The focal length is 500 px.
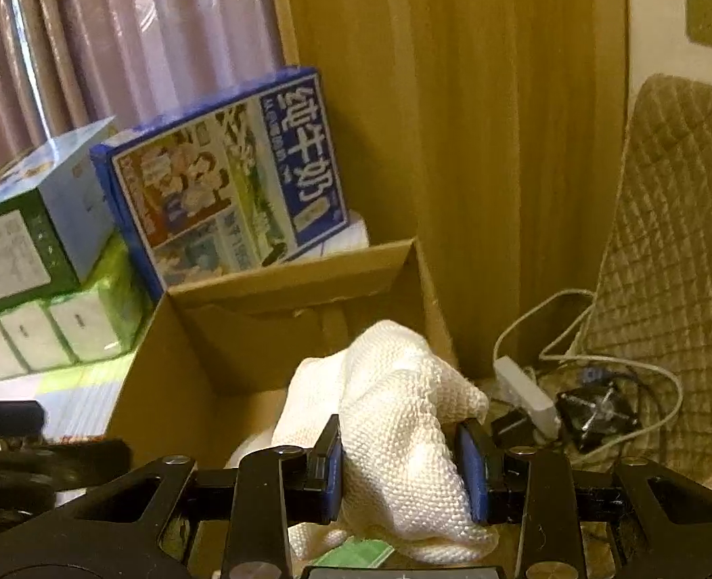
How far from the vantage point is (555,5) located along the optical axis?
61.5 centimetres

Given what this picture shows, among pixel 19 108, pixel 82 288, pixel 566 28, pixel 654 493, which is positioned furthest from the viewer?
pixel 19 108

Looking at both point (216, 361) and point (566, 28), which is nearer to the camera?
point (216, 361)

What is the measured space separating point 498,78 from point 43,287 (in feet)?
2.16

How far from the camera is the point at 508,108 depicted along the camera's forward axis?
2.286 ft

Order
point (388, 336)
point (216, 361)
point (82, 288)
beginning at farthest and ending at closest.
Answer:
1. point (82, 288)
2. point (216, 361)
3. point (388, 336)

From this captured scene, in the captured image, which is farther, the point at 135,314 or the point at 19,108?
the point at 19,108

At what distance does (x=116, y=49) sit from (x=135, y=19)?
11.5cm

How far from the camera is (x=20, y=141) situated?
132.6cm

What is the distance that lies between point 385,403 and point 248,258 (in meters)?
0.52

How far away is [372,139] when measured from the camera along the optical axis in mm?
697

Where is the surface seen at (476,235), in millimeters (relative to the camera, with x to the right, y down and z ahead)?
(194, -89, 807)

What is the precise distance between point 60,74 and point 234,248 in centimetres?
115.7

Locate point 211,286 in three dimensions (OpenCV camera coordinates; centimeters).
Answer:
(-11.7, -0.3, 39.8)

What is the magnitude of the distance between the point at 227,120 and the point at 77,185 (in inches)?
7.76

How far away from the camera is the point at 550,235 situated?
83.2 cm

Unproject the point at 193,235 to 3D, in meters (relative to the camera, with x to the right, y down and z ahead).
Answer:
(-0.184, -0.061, 0.552)

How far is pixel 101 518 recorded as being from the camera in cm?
7.1

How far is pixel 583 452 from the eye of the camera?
687mm

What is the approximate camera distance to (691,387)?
1.818 ft

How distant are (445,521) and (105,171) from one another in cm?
50.1

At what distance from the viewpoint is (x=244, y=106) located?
1.776 ft
